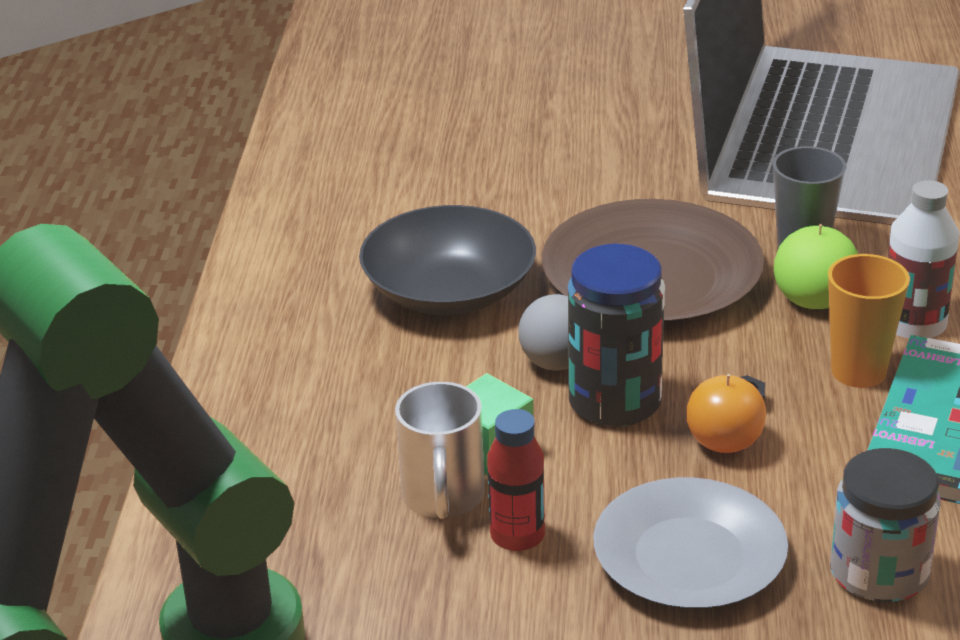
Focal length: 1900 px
true distance the surface at (664, 252) to the bottle at (516, 483) (m): 0.4
distance from camera to the plate at (690, 542) (m): 1.5
viewer distance to the bottle at (516, 483) (m): 1.4
the ball at (546, 332) depth (from camera) (m): 1.6
camera-nearest of the surface at (240, 622) and the bowl at (447, 258): surface at (240, 622)
the surface at (97, 432) depth from viewpoint (m): 3.0
depth reading for the surface at (303, 143) (m): 2.0
